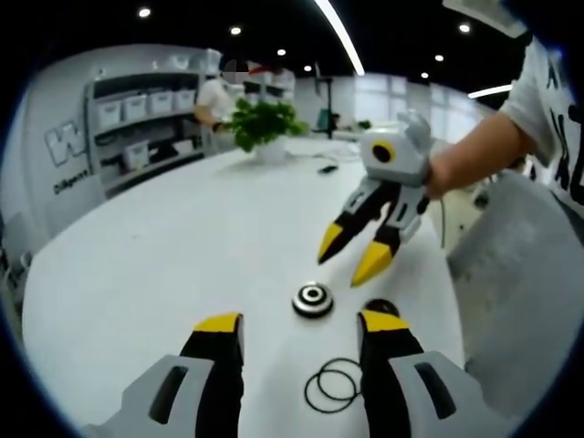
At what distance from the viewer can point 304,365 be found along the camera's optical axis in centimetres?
14.2

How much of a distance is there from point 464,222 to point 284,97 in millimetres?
4413

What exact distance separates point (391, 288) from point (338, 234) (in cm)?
10.2

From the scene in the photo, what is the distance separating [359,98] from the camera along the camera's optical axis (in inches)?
164.23

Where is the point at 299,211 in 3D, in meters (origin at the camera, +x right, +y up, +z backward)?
(0.006, 0.028, -0.413)

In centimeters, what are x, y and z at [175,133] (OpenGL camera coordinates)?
(-180.1, 135.2, -224.5)

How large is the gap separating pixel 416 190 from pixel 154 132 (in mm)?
3021

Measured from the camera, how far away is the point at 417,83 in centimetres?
332.9

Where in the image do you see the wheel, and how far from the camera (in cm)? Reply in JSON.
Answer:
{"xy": [312, 299], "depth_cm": 18.9}

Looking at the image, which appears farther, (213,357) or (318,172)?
(318,172)

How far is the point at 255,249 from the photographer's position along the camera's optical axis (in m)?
0.30

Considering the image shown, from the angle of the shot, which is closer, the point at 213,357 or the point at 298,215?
the point at 213,357

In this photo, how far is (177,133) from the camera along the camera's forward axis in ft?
7.46

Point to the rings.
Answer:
(333,384)

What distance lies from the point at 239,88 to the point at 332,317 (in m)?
1.73

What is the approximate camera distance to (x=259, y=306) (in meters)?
0.20

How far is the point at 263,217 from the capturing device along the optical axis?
0.39 meters

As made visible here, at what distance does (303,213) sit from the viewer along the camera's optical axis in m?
0.40

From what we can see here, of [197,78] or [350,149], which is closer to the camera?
[350,149]
